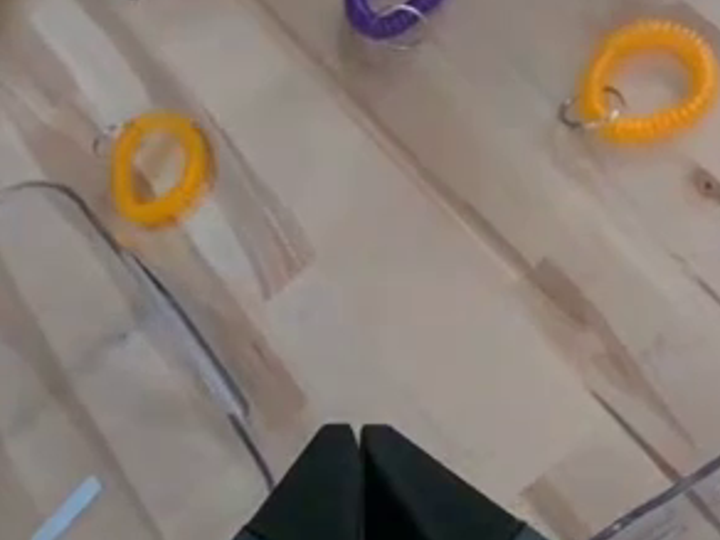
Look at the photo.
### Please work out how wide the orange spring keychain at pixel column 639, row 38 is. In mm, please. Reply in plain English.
The orange spring keychain at pixel column 639, row 38 is roughly 49 millimeters across.

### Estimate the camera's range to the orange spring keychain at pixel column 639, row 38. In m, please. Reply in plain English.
The orange spring keychain at pixel column 639, row 38 lies at roughly 0.321 meters from the camera.

